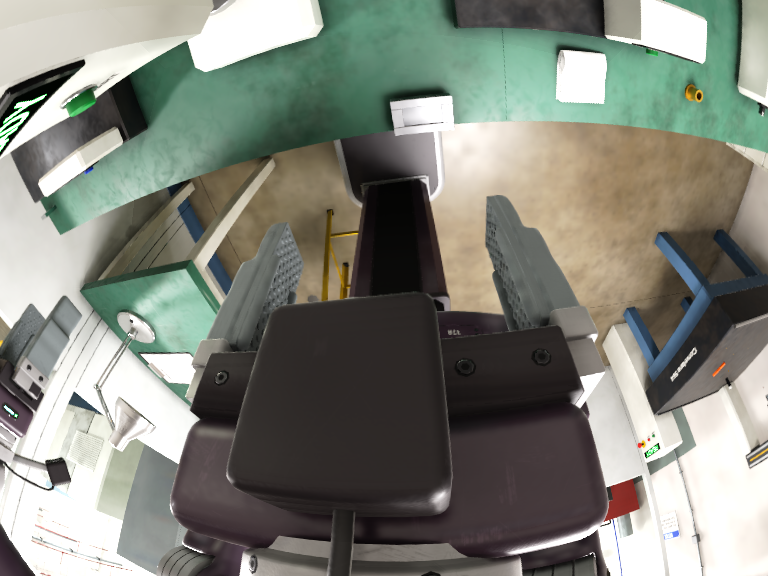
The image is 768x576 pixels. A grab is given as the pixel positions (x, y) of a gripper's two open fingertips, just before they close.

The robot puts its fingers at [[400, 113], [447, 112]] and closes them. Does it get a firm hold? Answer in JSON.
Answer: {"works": false, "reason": "too_narrow"}

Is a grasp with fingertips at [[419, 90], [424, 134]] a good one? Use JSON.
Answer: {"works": true}

